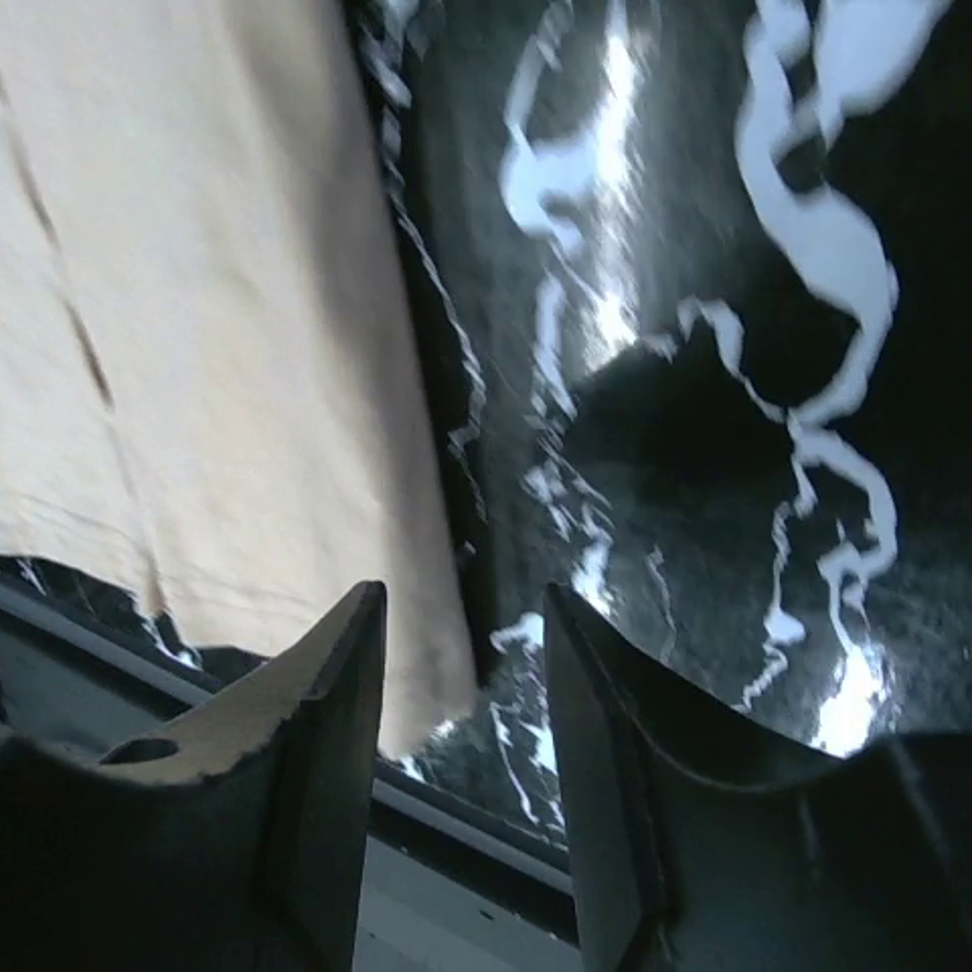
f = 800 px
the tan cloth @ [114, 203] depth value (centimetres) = 18.9
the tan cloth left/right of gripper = left
